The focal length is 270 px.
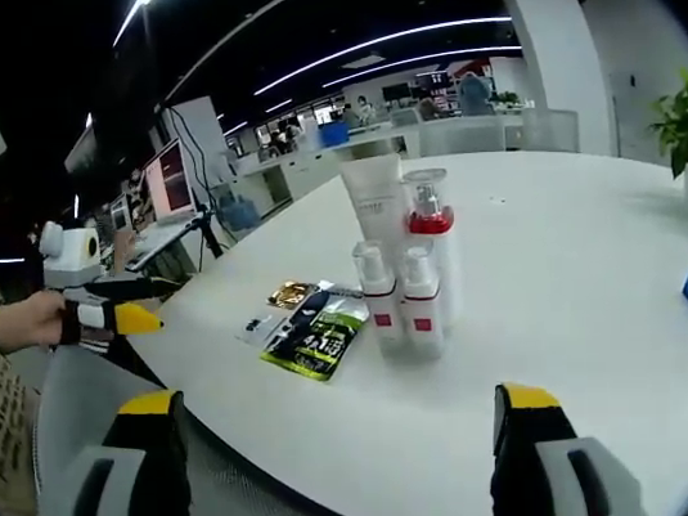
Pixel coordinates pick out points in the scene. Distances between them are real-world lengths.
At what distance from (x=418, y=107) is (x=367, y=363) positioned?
12.730ft

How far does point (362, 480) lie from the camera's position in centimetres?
15.7

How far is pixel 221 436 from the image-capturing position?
0.219 m

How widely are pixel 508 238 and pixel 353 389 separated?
0.334m

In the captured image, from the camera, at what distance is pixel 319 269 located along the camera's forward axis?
47.9cm

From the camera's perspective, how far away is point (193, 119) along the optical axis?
365.7cm

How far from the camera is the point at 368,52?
4.322 metres

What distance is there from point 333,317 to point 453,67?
5886mm

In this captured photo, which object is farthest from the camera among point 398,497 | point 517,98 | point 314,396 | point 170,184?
point 517,98

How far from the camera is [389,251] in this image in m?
0.256

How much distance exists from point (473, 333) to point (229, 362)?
0.308 meters

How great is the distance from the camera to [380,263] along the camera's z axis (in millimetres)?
224

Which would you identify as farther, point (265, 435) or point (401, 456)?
point (265, 435)

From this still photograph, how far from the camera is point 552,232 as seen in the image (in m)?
0.354

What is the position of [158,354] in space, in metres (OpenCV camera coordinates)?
(-0.336, 0.171, 0.384)

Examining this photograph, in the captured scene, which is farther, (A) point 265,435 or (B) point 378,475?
(A) point 265,435

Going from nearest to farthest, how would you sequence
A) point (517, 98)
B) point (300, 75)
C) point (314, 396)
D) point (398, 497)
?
point (398, 497), point (314, 396), point (517, 98), point (300, 75)

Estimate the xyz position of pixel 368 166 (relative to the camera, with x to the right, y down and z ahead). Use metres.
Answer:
(0.022, -0.082, 0.231)

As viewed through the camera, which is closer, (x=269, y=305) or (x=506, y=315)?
(x=506, y=315)

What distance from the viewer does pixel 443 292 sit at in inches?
9.60

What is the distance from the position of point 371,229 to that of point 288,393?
0.190 m

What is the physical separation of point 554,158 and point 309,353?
983 mm

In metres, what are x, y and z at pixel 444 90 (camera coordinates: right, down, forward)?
(1.741, -2.924, 3.820)
